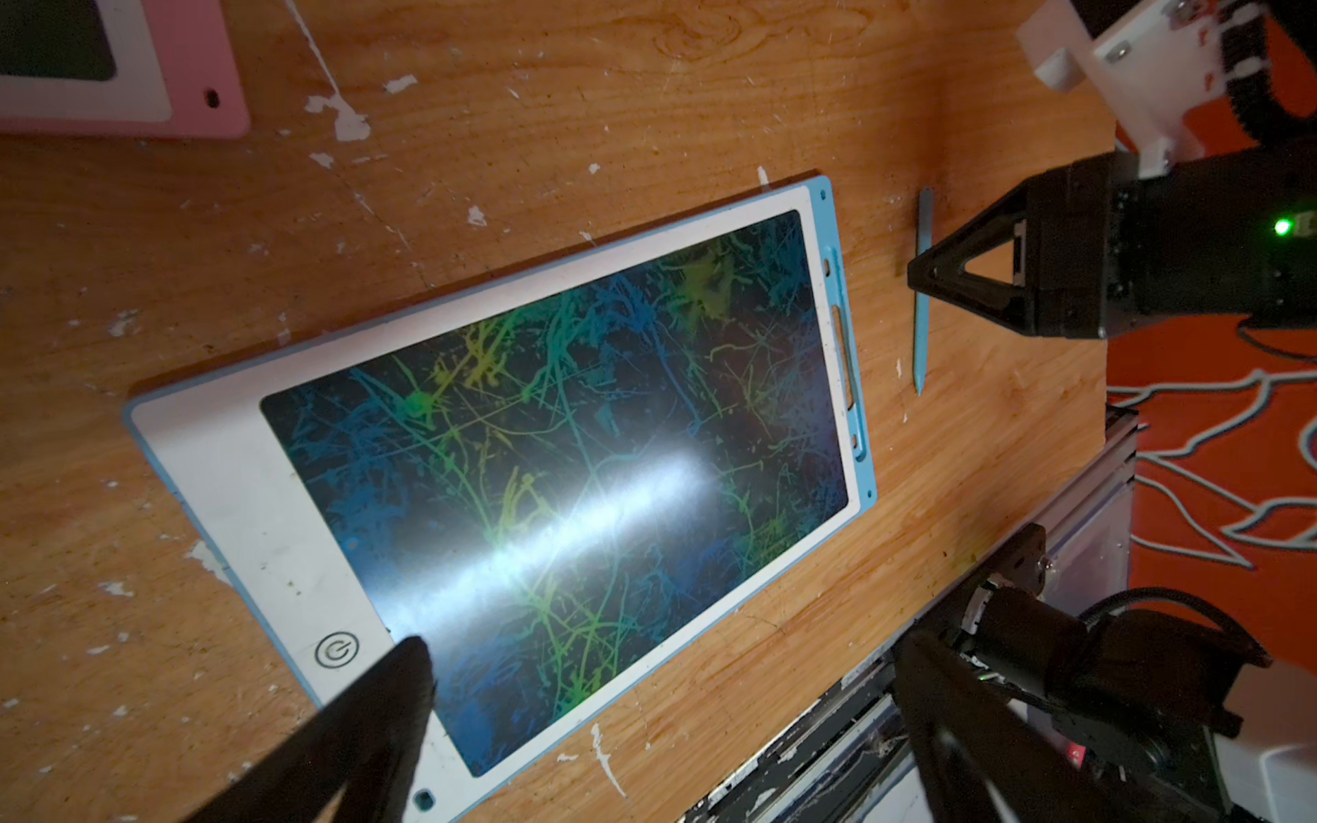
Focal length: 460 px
Input: Edge to edge, how wide is the tablet at pixel 528,472?
Output: The width of the tablet at pixel 528,472 is 18.7cm.
Input: how long is the thing, the tablet at pixel 528,472
Output: Measured end to end, the tablet at pixel 528,472 is approximately 29.3cm.
Input: What distance is the tablet at pixel 528,472 from the camera at?
Output: The camera is separated from the tablet at pixel 528,472 by 18.9cm.
